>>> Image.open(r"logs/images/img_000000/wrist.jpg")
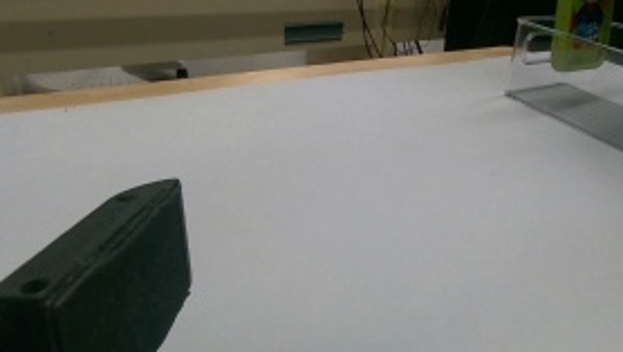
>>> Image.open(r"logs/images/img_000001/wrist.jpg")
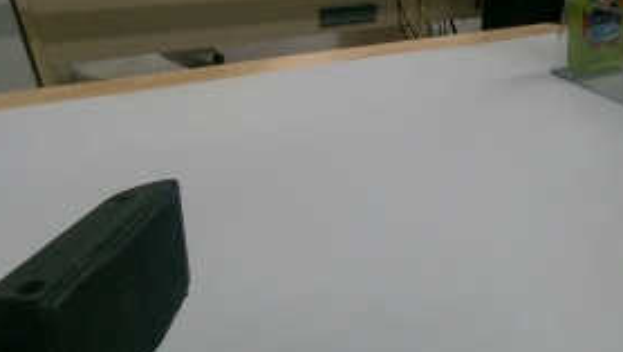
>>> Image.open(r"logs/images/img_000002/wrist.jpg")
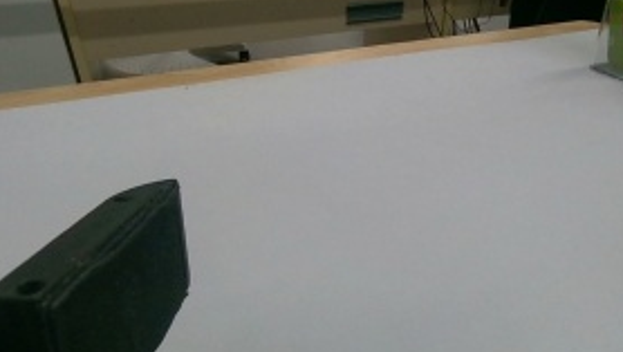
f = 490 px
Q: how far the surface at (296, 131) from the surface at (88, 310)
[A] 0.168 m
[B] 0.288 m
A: [B] 0.288 m
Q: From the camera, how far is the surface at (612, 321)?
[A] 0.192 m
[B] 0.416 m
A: [A] 0.192 m
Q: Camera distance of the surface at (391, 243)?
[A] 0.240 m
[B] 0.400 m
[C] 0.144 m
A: [A] 0.240 m
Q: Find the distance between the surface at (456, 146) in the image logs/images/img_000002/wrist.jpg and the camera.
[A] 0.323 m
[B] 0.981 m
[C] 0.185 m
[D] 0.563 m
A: [A] 0.323 m
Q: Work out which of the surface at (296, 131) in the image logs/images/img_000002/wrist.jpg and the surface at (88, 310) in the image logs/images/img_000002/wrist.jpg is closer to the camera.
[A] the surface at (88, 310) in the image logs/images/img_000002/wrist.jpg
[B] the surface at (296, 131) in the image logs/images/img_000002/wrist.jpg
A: [A] the surface at (88, 310) in the image logs/images/img_000002/wrist.jpg
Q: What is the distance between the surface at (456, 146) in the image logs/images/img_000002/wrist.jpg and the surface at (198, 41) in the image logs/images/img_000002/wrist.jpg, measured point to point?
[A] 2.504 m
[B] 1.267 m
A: [B] 1.267 m
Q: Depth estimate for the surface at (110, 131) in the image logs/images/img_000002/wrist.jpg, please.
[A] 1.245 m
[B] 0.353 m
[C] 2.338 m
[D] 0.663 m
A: [B] 0.353 m
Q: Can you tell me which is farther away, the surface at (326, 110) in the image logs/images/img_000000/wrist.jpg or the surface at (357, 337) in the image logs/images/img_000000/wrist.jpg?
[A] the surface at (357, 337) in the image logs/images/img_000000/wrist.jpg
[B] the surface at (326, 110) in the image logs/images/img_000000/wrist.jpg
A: [B] the surface at (326, 110) in the image logs/images/img_000000/wrist.jpg
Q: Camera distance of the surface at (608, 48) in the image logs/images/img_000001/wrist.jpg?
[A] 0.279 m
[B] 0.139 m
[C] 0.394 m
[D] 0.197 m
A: [C] 0.394 m
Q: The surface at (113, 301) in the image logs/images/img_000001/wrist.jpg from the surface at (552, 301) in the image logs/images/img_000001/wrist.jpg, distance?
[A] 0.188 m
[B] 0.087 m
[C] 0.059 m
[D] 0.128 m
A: [A] 0.188 m
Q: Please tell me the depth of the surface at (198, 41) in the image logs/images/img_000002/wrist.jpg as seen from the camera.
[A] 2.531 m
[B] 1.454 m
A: [B] 1.454 m
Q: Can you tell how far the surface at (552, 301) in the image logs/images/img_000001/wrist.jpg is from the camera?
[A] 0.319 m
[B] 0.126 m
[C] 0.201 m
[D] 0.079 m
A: [C] 0.201 m
